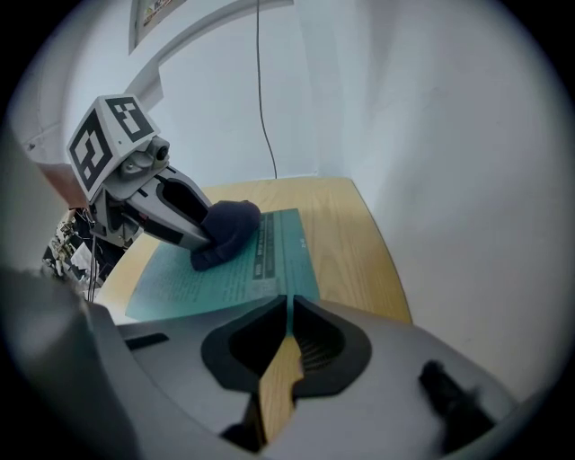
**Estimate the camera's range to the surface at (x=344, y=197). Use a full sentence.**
The estimated depth of the surface at (x=344, y=197) from the camera is 30.8 centimetres.

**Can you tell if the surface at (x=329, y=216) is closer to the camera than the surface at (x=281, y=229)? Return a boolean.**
False

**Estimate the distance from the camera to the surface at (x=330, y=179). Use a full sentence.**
From the lens, the surface at (x=330, y=179) is about 39.6 centimetres away.

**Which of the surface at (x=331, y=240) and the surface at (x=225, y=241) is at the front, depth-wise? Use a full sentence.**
Comparing the surface at (x=331, y=240) with the surface at (x=225, y=241), the nearer to the camera is the surface at (x=225, y=241).

